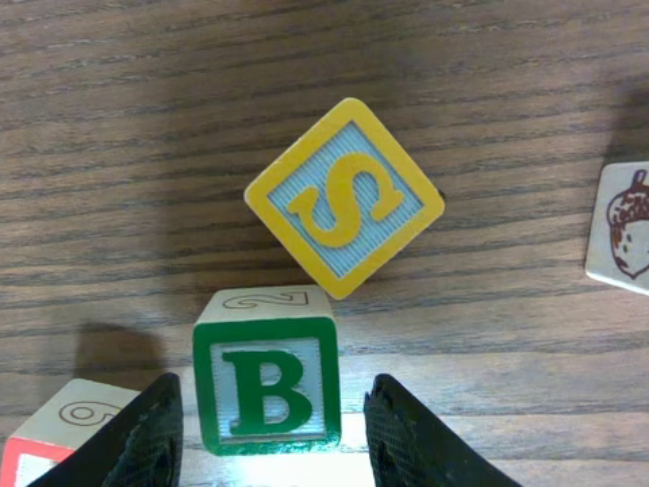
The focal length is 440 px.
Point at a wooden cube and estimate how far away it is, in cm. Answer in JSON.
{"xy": [265, 330], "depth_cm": 8.9}
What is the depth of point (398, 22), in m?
0.109
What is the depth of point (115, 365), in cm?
12.4
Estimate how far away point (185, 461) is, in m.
0.127
